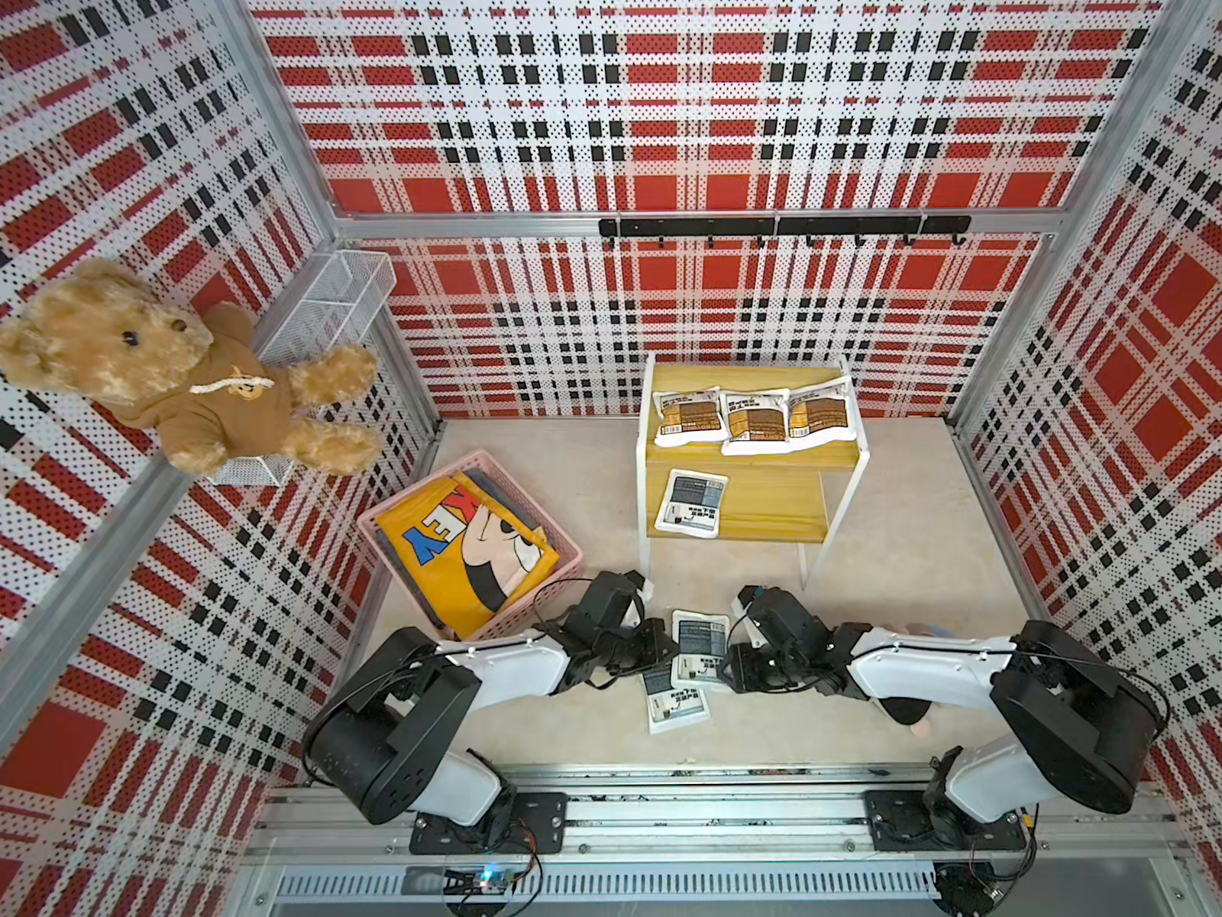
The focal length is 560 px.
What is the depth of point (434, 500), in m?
0.99
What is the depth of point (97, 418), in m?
0.55
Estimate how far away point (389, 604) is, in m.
0.97
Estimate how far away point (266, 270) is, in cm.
78.3
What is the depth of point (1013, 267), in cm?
100.7
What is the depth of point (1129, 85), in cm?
78.0
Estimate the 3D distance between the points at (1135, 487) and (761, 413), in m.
0.56
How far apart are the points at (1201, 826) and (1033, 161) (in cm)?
95.3
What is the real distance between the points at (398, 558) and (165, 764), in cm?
37.0
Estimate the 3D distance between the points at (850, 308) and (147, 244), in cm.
103.0
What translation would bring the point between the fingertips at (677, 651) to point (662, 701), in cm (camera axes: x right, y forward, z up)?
-2.2, -3.9, -6.4
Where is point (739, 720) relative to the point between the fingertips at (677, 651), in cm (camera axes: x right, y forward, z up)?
9.4, -4.4, -9.0
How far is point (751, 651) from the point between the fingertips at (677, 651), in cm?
14.2
